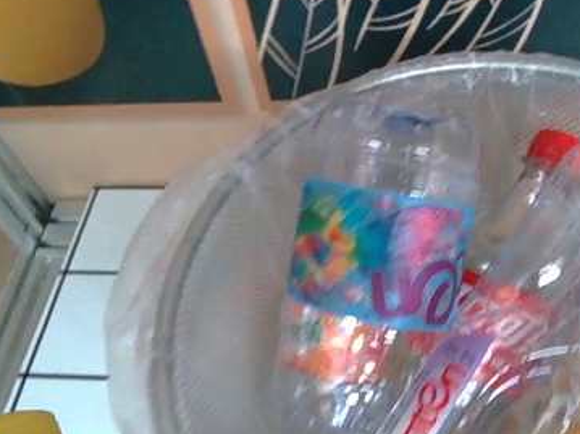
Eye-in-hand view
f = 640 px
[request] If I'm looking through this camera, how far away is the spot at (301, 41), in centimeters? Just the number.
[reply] 49
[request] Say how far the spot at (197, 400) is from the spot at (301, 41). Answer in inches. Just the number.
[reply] 13
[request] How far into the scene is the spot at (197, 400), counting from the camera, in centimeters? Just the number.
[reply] 24
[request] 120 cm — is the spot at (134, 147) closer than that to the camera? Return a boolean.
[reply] True
